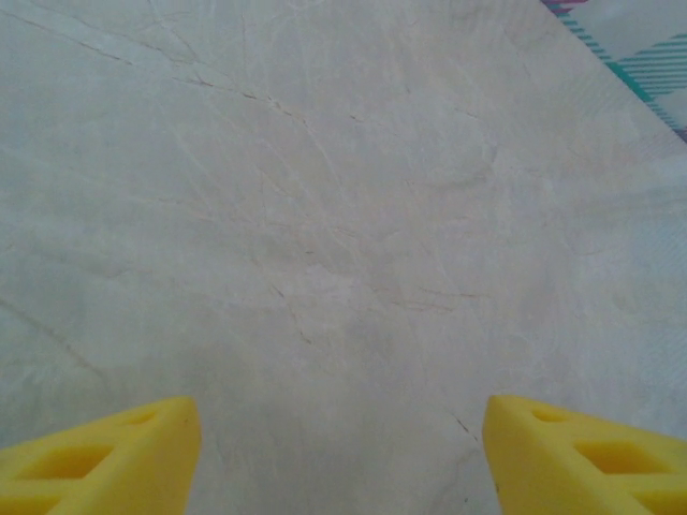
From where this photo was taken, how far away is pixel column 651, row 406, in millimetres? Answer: 316 mm.
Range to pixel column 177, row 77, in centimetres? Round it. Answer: It's roughly 12 cm from the lens.
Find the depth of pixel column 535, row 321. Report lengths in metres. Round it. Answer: Pixel column 535, row 321 sits about 0.23 m away.
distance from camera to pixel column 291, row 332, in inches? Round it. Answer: Pixel column 291, row 332 sits about 5 in away.
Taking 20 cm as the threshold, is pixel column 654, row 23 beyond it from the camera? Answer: yes
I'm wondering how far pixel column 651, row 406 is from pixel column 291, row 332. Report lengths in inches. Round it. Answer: About 13 in, straight-line.
